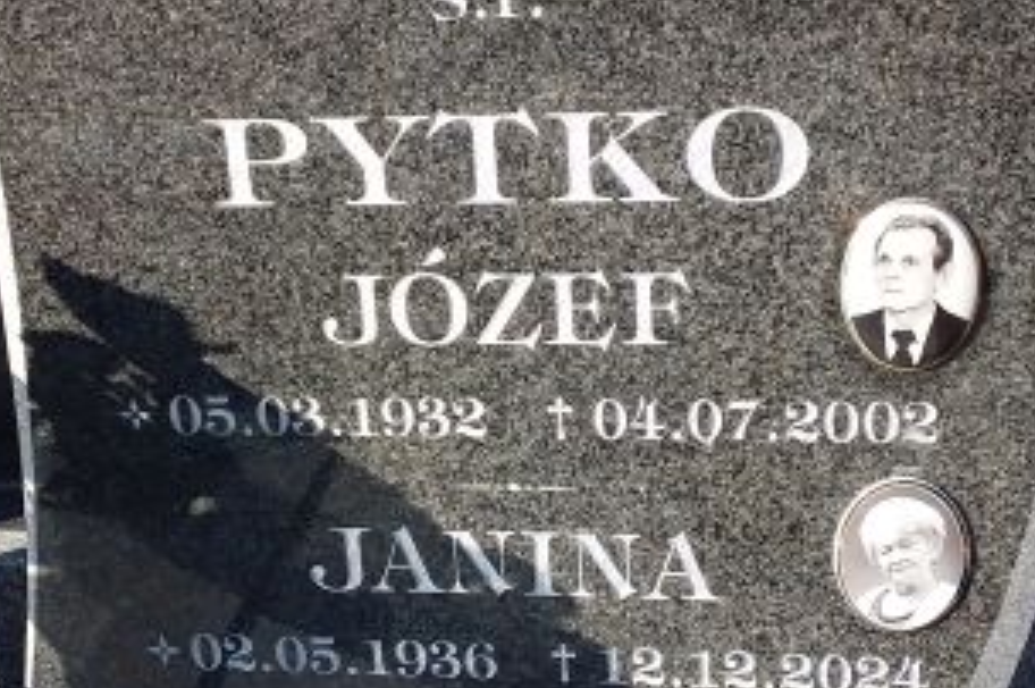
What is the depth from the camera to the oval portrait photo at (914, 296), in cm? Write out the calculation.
Edges: (911, 199), (911, 371)
True size across the view ≈ 10.7 cm
Apparent size = 371 - 199 = 172 px
Focal length ≈ 1760 px
Depth = focal length × true size / apparent size = 1760 × 10.7 / 172 = 109.5 cm
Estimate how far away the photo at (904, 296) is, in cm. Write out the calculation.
Edges: (911, 199), (911, 370)
True size across the view ≈ 10.6 cm
Apparent size = 370 - 199 = 171 px
Depth = focal length × true size / apparent size = 1760 × 10.6 / 171 = 109.1 cm
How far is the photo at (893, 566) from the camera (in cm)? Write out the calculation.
Edges: (901, 479), (901, 635)
True size across the view ≈ 10.2 cm
Apparent size = 635 - 479 = 156 px
Depth = focal length × true size / apparent size = 1760 × 10.2 / 156 = 115.1 cm
